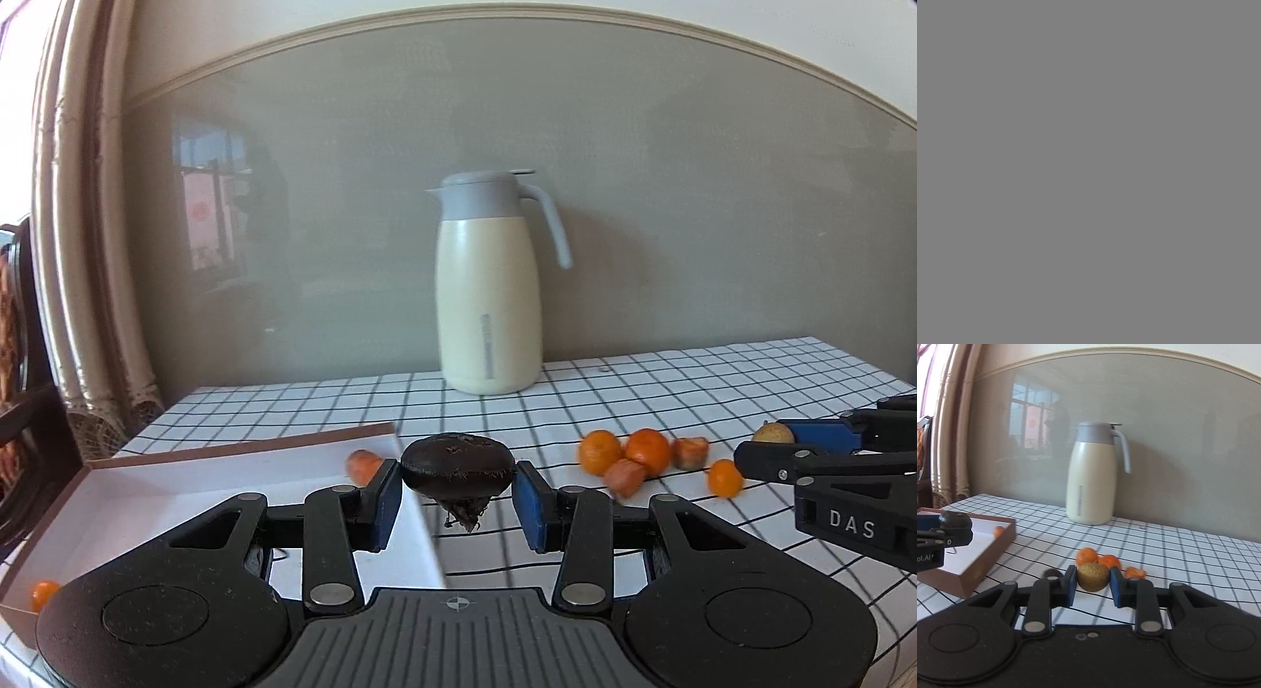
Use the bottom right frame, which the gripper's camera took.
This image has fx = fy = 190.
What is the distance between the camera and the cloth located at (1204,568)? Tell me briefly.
It's about 35.4cm away.

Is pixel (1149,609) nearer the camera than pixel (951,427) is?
yes

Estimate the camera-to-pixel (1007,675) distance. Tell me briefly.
I'd estimate 3.4cm.

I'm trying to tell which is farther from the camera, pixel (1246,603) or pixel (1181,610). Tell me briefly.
Pixel (1246,603) is farther.

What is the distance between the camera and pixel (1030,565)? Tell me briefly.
Approximately 33.9cm.

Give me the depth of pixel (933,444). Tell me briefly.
That's 61.9cm.

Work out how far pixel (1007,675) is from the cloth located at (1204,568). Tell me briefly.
Around 42.0cm, point to point.

